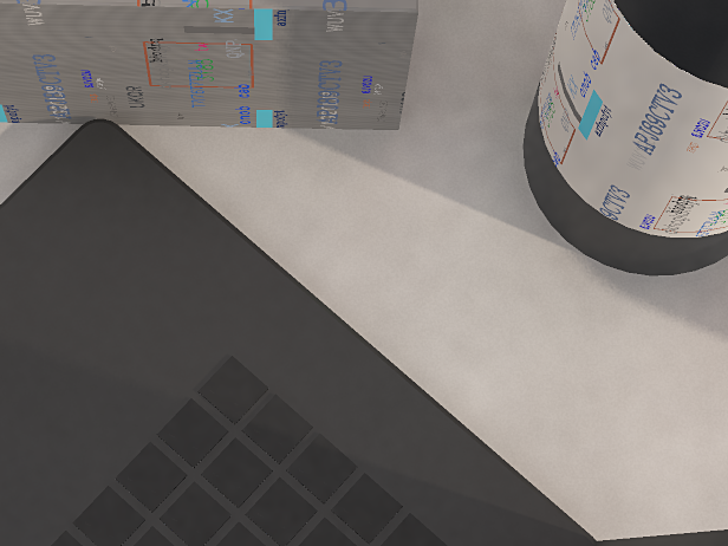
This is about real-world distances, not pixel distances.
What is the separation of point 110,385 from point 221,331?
0.130ft

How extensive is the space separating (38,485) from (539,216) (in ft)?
0.619

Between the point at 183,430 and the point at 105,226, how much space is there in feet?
0.242

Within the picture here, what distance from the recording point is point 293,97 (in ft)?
2.049

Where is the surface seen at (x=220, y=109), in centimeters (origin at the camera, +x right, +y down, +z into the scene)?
(-4.8, -5.4, 63.4)

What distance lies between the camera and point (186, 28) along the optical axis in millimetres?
574

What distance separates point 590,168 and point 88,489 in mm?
186

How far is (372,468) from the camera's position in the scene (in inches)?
23.78

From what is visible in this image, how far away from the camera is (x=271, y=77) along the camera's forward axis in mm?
609

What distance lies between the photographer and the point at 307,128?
2.132 feet

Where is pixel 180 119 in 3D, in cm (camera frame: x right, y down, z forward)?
(-6.2, -5.2, 64.3)

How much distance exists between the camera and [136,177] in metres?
0.630

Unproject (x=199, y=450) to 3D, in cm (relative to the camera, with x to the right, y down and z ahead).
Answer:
(-5.2, 5.6, 60.2)

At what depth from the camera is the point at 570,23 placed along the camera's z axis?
549mm

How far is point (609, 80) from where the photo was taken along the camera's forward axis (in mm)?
530

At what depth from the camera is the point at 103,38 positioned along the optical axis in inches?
22.88
